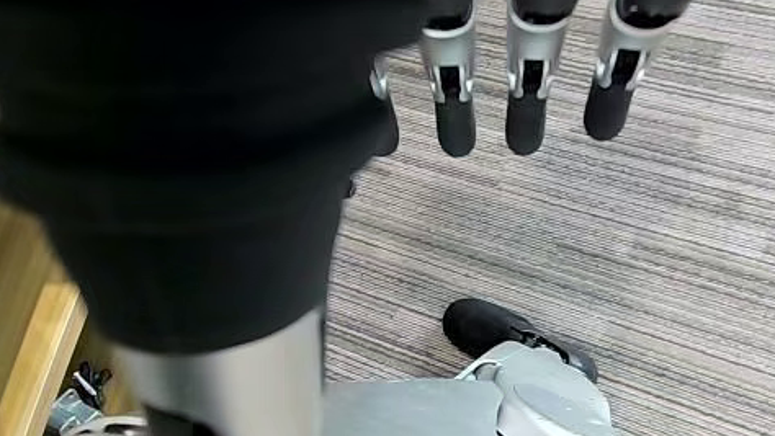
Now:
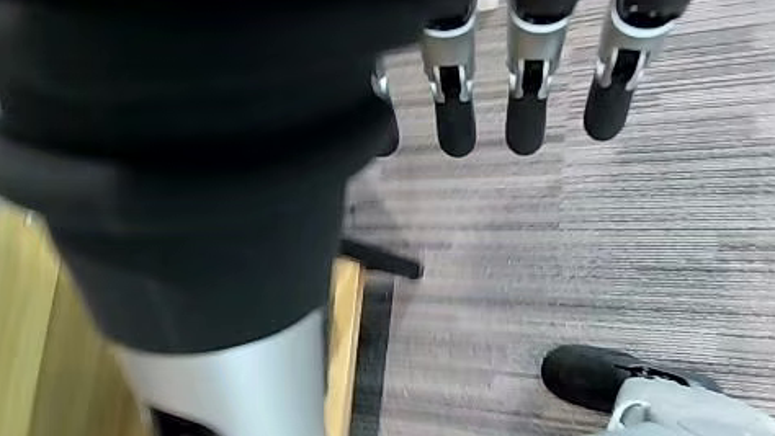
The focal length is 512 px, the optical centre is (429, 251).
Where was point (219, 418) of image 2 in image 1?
on the gripper
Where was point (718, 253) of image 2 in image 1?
[631, 250]
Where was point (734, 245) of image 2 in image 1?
[647, 246]
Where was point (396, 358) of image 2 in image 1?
hidden
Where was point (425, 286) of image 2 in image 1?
[356, 209]
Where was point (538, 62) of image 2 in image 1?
on the gripper
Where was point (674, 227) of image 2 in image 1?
[600, 215]
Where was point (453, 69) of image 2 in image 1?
on the gripper
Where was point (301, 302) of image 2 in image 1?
on the gripper
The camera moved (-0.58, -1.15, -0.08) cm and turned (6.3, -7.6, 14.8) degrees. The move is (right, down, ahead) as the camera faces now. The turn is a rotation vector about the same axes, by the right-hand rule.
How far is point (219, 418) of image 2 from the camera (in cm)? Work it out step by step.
Match in image 1: it moves with the camera, so can't triangulate
Depth ~ 6.8 cm
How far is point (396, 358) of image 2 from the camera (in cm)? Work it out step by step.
Match in image 1: hidden, so can't triangulate
Depth ~ 66.4 cm
